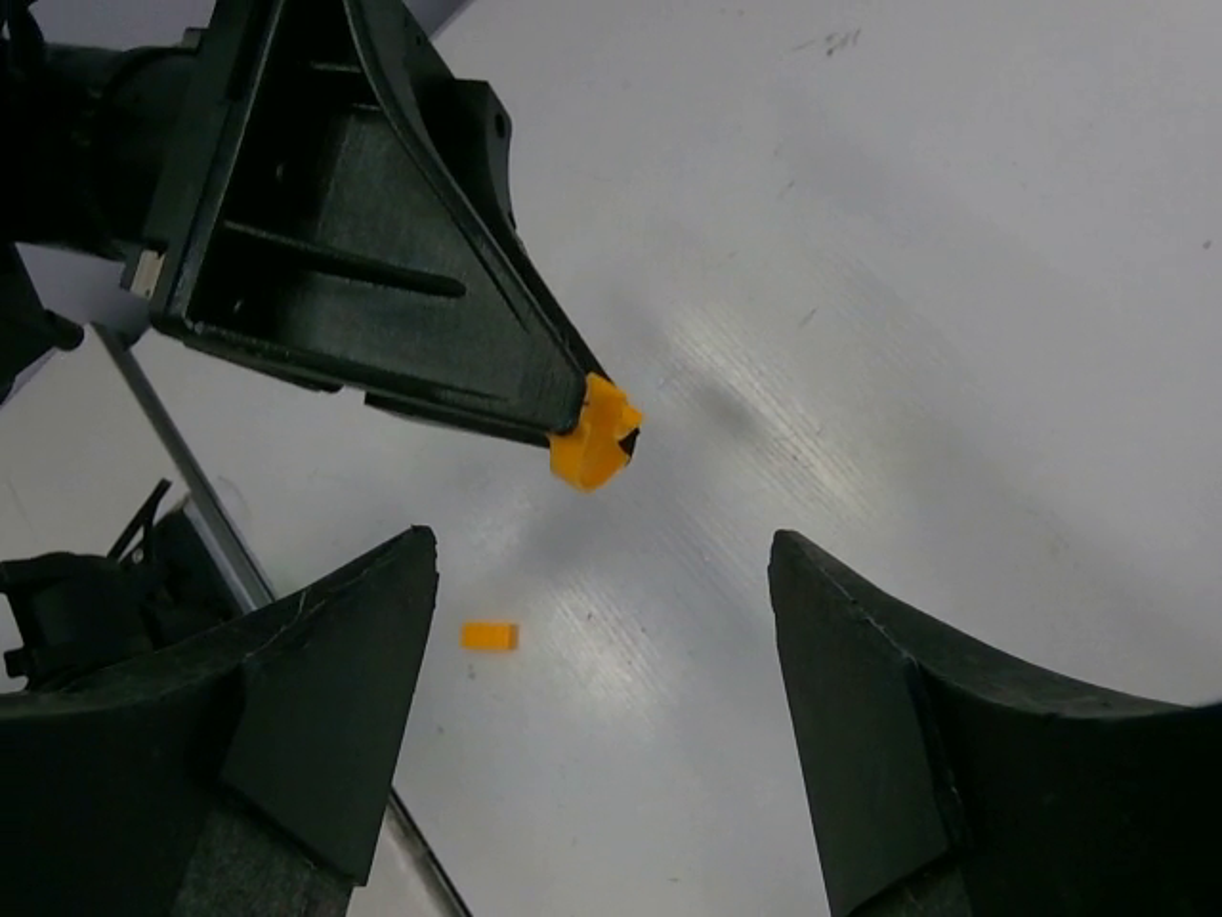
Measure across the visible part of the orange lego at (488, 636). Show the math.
Actual span ≈ 3.5 cm
Endpoints: (463, 636), (518, 636)
Span in pixels = 518 - 463 = 55 px
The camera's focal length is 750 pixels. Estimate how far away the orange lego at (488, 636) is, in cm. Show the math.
Depth = focal length · actual span / span in pixels = 750 · 3.5 / 55 = 47.7 cm
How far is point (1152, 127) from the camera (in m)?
0.414
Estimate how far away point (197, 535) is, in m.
0.530
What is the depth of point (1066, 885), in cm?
5.4
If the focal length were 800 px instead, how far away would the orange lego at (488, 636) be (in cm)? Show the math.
Depth = focal length · actual span / span in pixels = 800 · 3.5 / 55 = 50.9 cm
